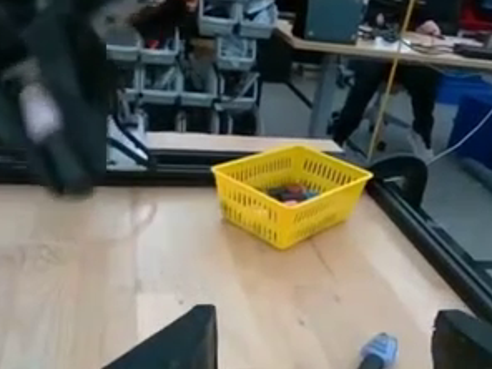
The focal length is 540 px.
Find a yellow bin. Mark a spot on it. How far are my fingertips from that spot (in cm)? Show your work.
Where the fingertips would meet: at (320, 325), depth ≈ 10.9 cm
Yellow bin: at (290, 165), depth ≈ 66.1 cm
Forward = object depth − fingertip depth = 66.1 − 10.9 = 55.2 cm
Right of the fingertips ≈ 1.6 cm
Down from the fingertips ≈ -10.4 cm
Total distance = √(forward² + right² + down²) = √(55.2² + 1.6² + (-10.4)²) = 56.2 cm
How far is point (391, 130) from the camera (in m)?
3.700
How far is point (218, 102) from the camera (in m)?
2.438
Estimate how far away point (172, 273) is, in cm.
48.4
